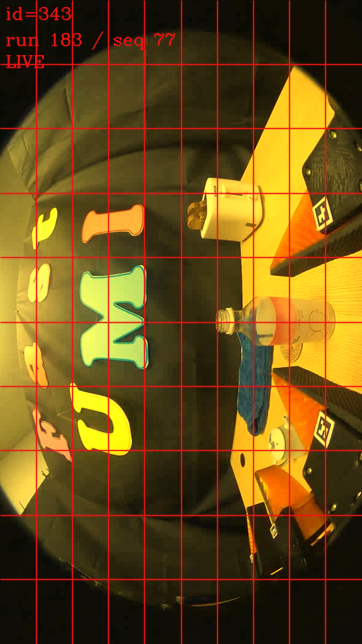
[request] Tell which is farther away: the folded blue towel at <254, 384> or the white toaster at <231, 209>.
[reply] the folded blue towel
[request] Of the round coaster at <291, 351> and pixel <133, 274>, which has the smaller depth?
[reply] the round coaster at <291, 351>
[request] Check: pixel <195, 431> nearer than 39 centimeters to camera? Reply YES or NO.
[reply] NO
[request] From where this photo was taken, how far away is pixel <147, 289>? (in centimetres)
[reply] ~65.0 centimeters
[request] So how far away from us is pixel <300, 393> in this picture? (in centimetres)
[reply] ~9.0 centimeters
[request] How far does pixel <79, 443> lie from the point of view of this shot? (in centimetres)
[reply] ~67.8 centimeters
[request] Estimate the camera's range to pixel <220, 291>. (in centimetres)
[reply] ~64.8 centimeters
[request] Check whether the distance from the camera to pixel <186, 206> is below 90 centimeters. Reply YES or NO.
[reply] YES
